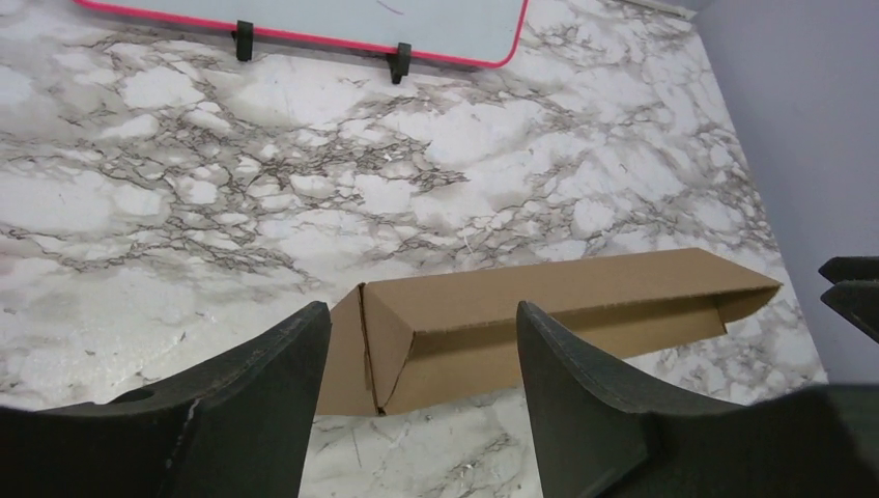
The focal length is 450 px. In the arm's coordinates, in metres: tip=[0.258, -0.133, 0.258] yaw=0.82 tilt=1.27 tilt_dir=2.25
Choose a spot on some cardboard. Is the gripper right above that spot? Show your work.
Cardboard: pixel (383, 365)
Going straight down, the gripper lands at: (359, 347)
Error right in the picture: about 0.007 m
Error up in the picture: about -0.009 m
Picture right, in the arm's axes = (cos(yaw), sin(yaw)) = (cos(0.82), sin(0.82)) = (0.682, 0.731)
Picture up, in the arm's axes = (-sin(yaw), cos(yaw)) = (-0.731, 0.682)
Move = error right * picture right + error up * picture up = 0.007 * (0.682, 0.731) + (-0.009) * (-0.731, 0.682) = (0.011, -0.001) m
New position = tip + move = (0.258, -0.133) + (0.011, -0.001) = (0.269, -0.134) m
Distance to move = sqrt(0.011^2 + (-0.001)^2) = 0.011 m
Lined up (within 0.02 m)? 0.011 < 0.02, so yes
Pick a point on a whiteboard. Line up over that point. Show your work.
Whiteboard: pixel (462, 31)
Going straight down, the gripper lands at: (359, 347)
Error right in the picture: about 0.118 m
Error up in the picture: about 0.357 m
Picture right, in the arm's axes = (cos(yaw), sin(yaw)) = (cos(0.82), sin(0.82)) = (0.682, 0.731)
Picture up, in the arm's axes = (-sin(yaw), cos(yaw)) = (-0.731, 0.682)
Move = error right * picture right + error up * picture up = 0.118 * (0.682, 0.731) + 0.357 * (-0.731, 0.682) = (-0.180, 0.330) m
New position = tip + move = (0.258, -0.133) + (-0.180, 0.330) = (0.078, 0.197) m
Distance to move = sqrt((-0.180)^2 + 0.330^2) = 0.376 m
Lined up to begin with (within 0.02 m)? 0.376 >= 0.02, so no
